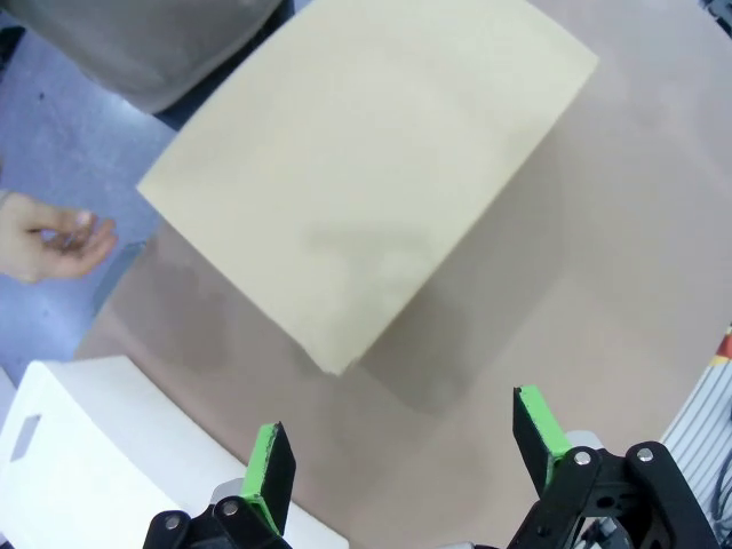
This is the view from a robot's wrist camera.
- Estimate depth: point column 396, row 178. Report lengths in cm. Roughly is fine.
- Around 28 cm
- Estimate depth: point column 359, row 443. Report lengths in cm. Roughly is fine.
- Around 40 cm
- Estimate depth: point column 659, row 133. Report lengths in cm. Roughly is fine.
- Around 39 cm
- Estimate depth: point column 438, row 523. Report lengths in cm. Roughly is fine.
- Around 40 cm
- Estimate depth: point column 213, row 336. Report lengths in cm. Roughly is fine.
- Around 41 cm
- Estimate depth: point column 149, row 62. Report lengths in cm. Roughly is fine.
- Around 40 cm
